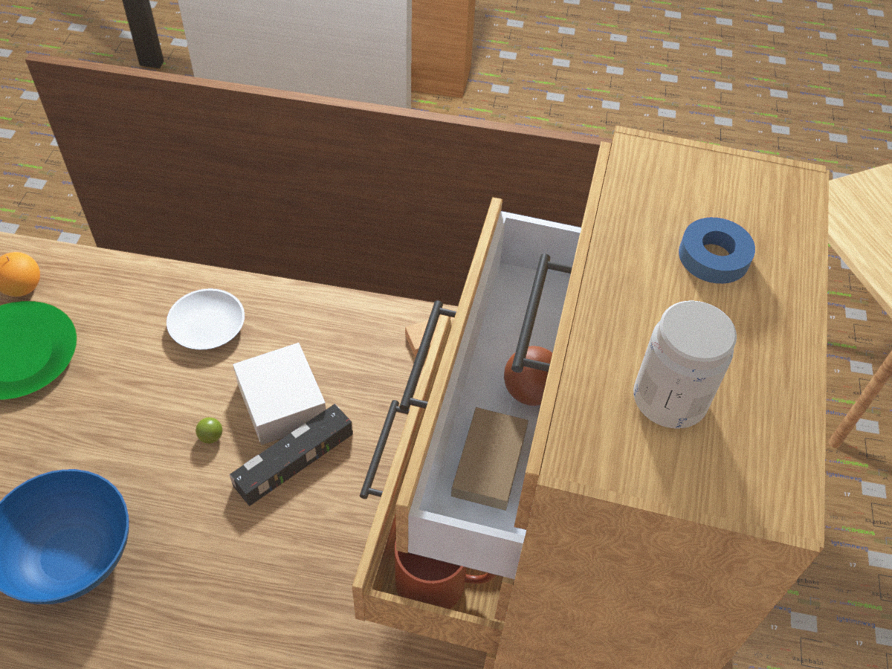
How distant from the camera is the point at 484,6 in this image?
3248mm

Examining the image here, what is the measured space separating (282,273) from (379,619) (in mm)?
1075

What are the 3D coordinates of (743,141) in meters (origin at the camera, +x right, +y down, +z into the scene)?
(0.901, -0.584, 2.883)

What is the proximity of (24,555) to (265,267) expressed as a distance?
35.28 inches

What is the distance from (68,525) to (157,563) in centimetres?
14.5

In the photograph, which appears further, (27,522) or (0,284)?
(0,284)

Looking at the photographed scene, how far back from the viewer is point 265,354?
4.868 ft

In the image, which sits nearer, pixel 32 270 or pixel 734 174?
pixel 734 174

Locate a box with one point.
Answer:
(279, 392)

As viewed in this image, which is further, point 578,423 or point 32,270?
point 32,270

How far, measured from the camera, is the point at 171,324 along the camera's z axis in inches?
61.34

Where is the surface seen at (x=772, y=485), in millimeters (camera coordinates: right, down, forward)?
(265, 123, 772)

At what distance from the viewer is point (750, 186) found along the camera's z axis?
980mm

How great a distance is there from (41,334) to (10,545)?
1.256ft

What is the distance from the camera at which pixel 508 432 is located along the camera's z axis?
103.6 cm

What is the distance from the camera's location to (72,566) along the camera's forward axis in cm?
132.2

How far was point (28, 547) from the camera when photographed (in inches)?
52.31

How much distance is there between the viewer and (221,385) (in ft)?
4.965
